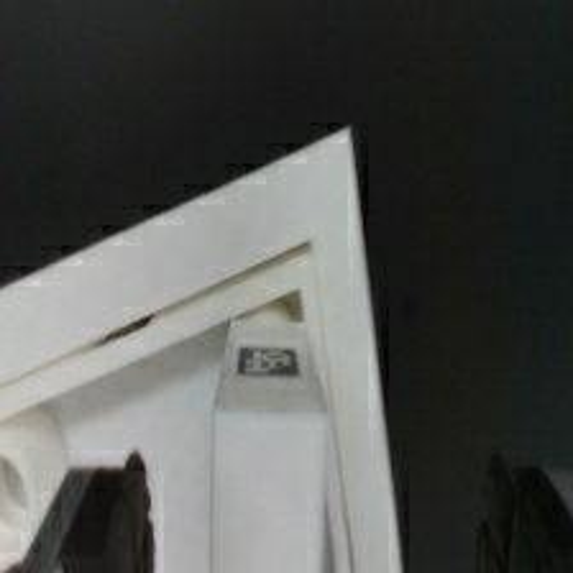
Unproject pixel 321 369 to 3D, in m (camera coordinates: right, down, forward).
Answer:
(0.012, 0.020, 0.165)

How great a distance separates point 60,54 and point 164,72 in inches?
1.76

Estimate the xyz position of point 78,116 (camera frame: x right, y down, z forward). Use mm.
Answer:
(-93, -41, 178)

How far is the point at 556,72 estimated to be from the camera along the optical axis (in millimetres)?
188

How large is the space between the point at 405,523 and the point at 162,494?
120 mm

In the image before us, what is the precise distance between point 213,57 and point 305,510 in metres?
0.122

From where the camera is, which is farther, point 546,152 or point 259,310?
point 546,152

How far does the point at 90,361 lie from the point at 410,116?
15.0 centimetres

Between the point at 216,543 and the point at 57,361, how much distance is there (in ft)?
0.314

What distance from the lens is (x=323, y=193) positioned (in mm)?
159

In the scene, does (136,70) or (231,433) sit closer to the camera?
(231,433)

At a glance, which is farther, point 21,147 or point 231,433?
point 21,147

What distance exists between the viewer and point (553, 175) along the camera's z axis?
192mm

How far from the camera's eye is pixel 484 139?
0.189 m

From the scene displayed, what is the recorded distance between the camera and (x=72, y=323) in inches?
6.26

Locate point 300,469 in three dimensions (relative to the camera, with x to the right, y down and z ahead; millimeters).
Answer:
(3, 28, 105)

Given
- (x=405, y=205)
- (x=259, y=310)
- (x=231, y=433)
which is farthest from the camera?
(x=405, y=205)

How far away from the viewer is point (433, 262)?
193 mm

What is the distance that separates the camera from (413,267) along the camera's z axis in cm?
19.3

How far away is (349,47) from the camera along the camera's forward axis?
18.2 cm

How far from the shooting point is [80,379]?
16.3 centimetres

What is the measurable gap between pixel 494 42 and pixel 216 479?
166mm

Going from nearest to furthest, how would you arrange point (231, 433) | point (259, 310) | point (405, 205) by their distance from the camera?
point (231, 433), point (259, 310), point (405, 205)
